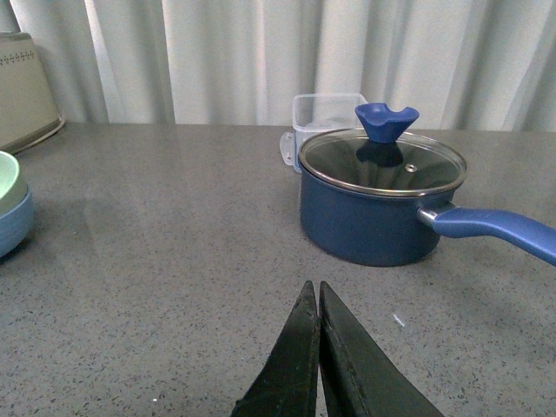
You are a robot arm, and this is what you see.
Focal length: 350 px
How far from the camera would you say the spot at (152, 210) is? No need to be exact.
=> 18 inches, roughly.
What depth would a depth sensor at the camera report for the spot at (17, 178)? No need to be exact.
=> About 14 inches from the camera.
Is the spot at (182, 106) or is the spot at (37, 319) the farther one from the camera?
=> Looks like the spot at (182, 106).
